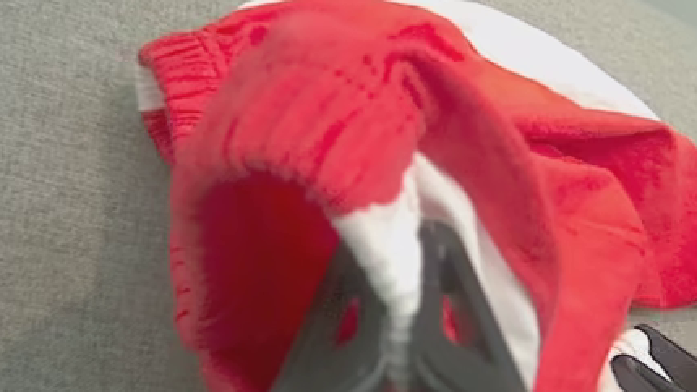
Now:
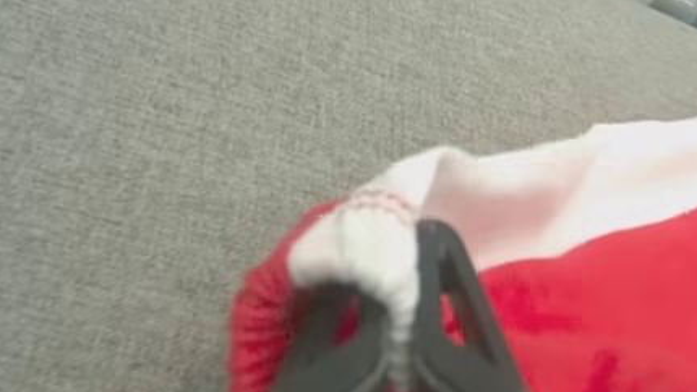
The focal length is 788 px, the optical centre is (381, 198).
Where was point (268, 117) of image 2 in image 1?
out of view
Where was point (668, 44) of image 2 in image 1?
out of view
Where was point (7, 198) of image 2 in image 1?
out of view
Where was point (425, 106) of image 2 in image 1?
out of view
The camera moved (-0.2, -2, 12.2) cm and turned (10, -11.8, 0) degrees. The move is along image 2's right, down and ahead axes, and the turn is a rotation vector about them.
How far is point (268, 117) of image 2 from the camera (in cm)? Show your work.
In image 1: out of view, so can't triangulate
Depth ≈ 16.6 cm
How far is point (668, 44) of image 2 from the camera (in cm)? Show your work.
In image 1: out of view, so can't triangulate
Depth ≈ 28.3 cm
